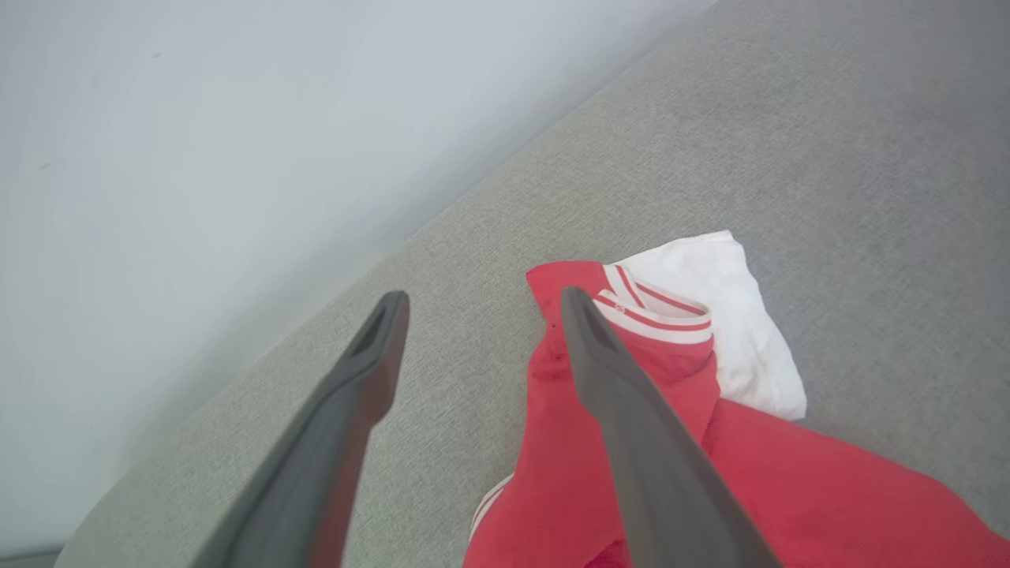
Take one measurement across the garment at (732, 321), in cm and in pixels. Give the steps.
True span ≈ 13.2 cm
Edge pixels: (670, 242), (804, 414)
Span in the image = sqrt((804 - 670)^2 + (414 - 242)^2) = 218 px
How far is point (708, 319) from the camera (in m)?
0.237
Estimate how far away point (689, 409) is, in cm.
20.9
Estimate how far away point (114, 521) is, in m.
0.302
